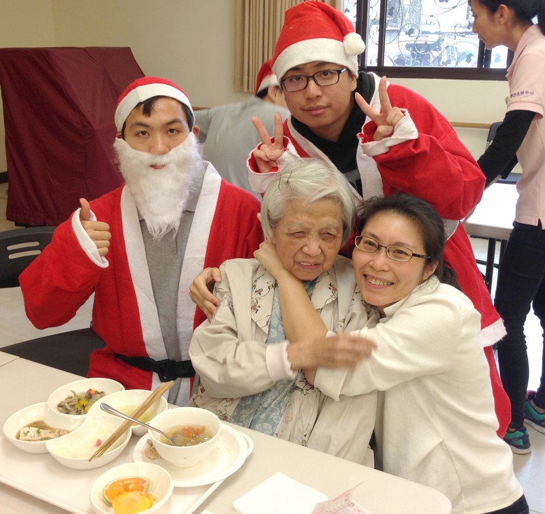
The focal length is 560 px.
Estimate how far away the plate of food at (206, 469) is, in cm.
112.0
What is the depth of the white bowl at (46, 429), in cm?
121.7
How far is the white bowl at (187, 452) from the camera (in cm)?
113.3
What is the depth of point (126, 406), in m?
1.29
